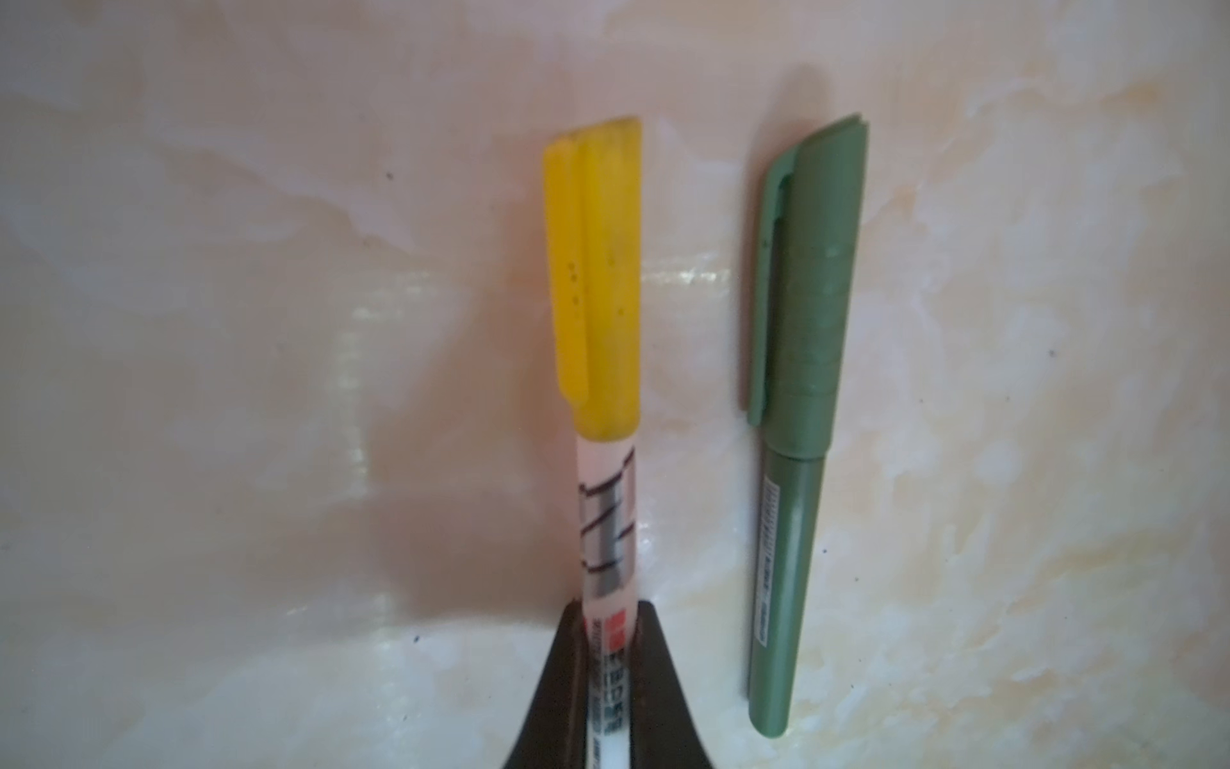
The longest visible dimension of the dark green pen is 5 inches.
